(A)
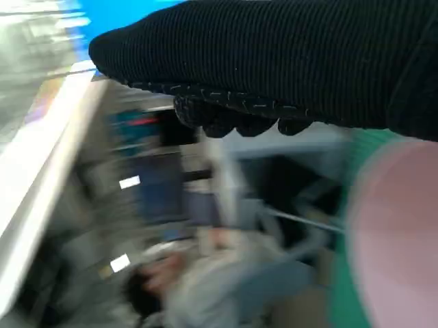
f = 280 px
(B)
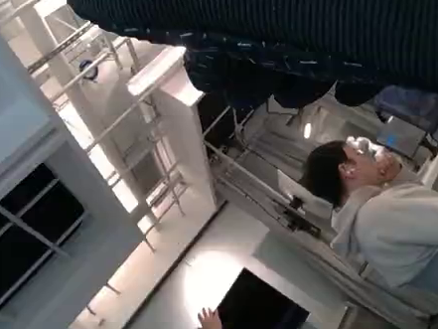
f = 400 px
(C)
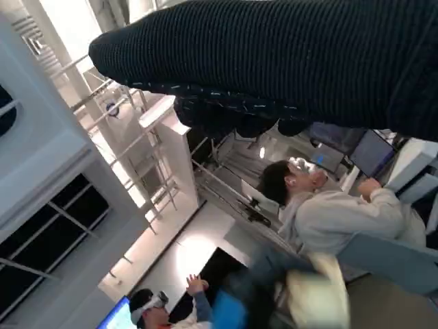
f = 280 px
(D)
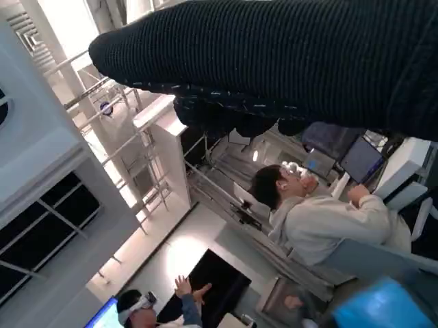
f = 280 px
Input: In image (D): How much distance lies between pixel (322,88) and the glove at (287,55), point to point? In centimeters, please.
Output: 1.1
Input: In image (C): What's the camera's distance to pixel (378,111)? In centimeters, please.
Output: 6.1
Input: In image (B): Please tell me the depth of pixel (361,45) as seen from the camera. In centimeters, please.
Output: 6.5
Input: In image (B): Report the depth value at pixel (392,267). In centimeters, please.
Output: 106.3
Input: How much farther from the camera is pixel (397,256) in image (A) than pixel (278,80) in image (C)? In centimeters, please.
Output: 14.9
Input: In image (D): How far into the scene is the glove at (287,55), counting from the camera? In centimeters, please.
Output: 6.2
